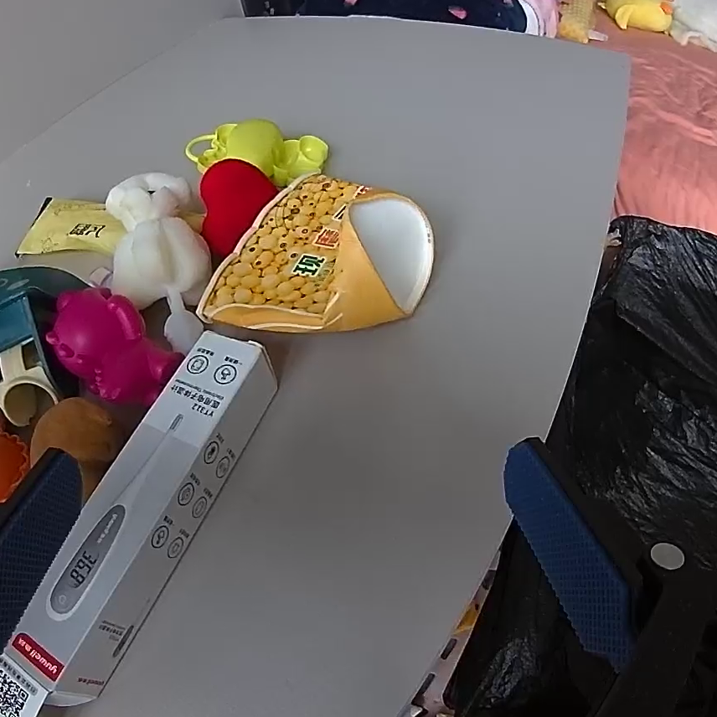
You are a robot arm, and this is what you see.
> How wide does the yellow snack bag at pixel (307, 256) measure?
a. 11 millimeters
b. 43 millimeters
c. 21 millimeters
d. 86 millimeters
d
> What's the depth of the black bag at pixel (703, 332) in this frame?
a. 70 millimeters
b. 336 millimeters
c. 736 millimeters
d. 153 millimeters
b
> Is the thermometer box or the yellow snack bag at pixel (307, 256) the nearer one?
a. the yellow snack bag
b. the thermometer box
b
